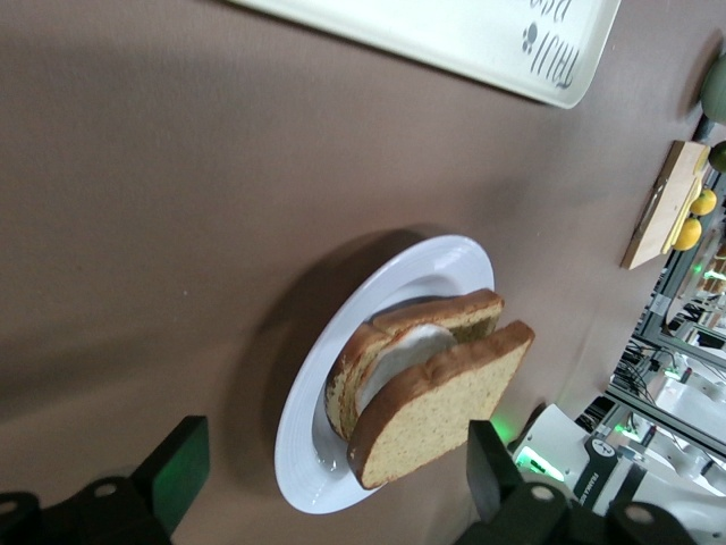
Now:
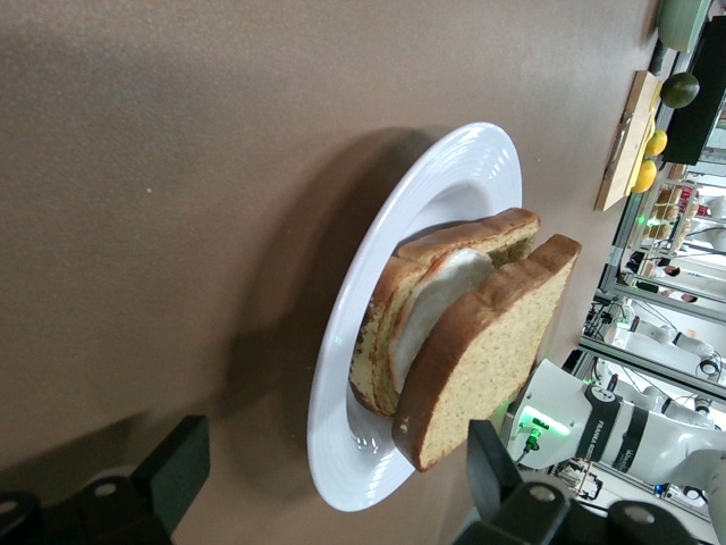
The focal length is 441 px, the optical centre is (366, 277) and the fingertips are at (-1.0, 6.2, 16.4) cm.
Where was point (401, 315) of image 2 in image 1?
[366, 371]
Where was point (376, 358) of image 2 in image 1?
[343, 400]
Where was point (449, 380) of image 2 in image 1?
[385, 430]
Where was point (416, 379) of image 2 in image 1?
[363, 424]
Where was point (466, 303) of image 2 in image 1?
[409, 375]
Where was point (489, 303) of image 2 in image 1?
[429, 377]
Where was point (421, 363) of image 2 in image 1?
[367, 413]
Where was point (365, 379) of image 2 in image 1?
[335, 415]
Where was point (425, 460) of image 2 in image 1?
[369, 482]
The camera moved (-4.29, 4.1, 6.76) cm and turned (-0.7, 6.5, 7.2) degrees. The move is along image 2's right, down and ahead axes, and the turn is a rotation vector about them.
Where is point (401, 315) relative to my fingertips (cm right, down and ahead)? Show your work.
In image 1: (366, 371)
Lens distortion: small
Corrected for the turn = (366, 371) rotated by (0.7, -6.5, -7.2) degrees = (327, 368)
Disparity in x = 327 − 401 = -74 px
Pixels from centre = 327 − 366 = -39 px
Depth = (focal length × move right − pixels from centre × move ahead) ÷ disparity = (441 × (-4.29) − (-39) × 6.76) ÷ (-74) = (-1891.89 − (-263.64)) ÷ (-74) = -1628.25 ÷ (-74) = 22.0 cm
Right of the camera = (x − centre x) × depth ÷ focal length = (401 − 366) × 22.0 ÷ 441 = 1.7 cm
Down from the camera = (y − centre y) × depth ÷ focal length = (315 − 277) × 22.0 ÷ 441 = 1.9 cm
From the fingertips = (right, down, depth) − fingertips = (1.7, 1.9, 22.0) − (-1.0, 6.2, 16.4) = (2.7, -4.3, 5.6) cm
Is that point where the fingertips would close? no
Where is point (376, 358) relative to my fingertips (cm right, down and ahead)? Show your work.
In image 1: (343, 400)
Lens distortion: small
Corrected for the turn = (343, 400) rotated by (0.7, -6.5, -7.2) degrees = (308, 401)
Disparity in x = 308 − 376 = -68 px
Pixels from centre = 308 − 366 = -58 px
Depth = (focal length × move right − pixels from centre × move ahead) ÷ disparity = (441 × (-4.29) − (-58) × 6.76) ÷ (-68) = (-1891.89 − (-392.08)) ÷ (-68) = -1499.81 ÷ (-68) = 22.1 cm
Right of the camera = (x − centre x) × depth ÷ focal length = (376 − 366) × 22.1 ÷ 441 = 0.5 cm
Down from the camera = (y − centre y) × depth ÷ focal length = (358 − 277) × 22.1 ÷ 441 = 4.1 cm
From the fingertips = (right, down, depth) − fingertips = (0.5, 4.1, 22.1) − (-1.0, 6.2, 16.4) = (1.5, -2.1, 5.7) cm
Is that point where the fingertips would close? no
